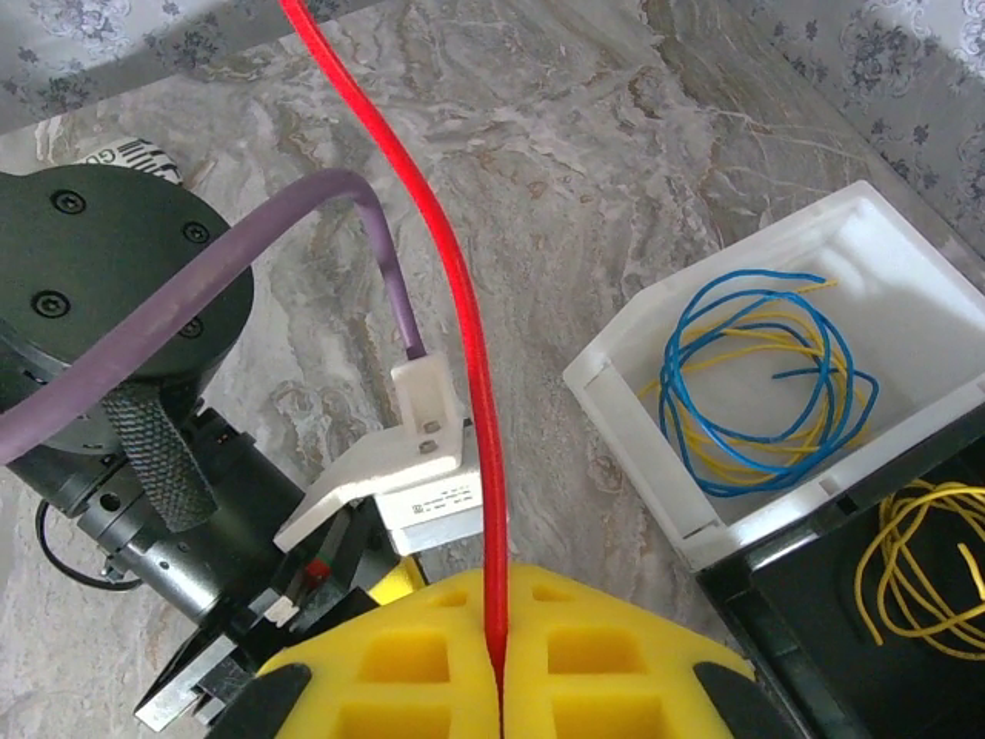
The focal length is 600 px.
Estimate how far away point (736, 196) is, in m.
0.407
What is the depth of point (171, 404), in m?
0.149
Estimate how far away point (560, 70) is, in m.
0.460
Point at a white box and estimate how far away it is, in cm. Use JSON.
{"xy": [904, 308], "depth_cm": 31.4}
